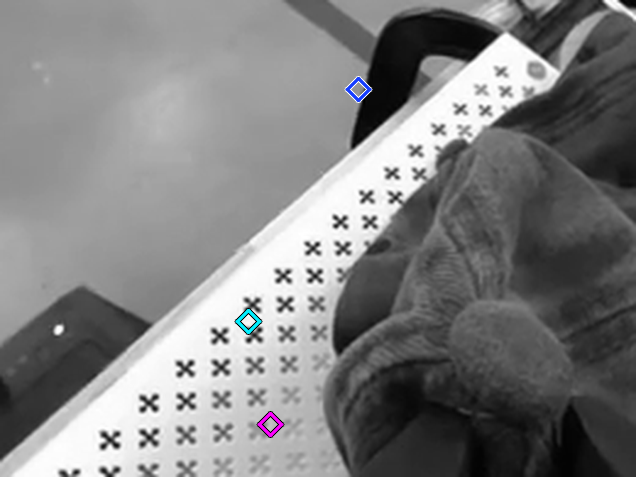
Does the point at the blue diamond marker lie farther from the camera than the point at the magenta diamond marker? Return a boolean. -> true
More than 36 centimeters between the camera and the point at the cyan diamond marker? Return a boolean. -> false
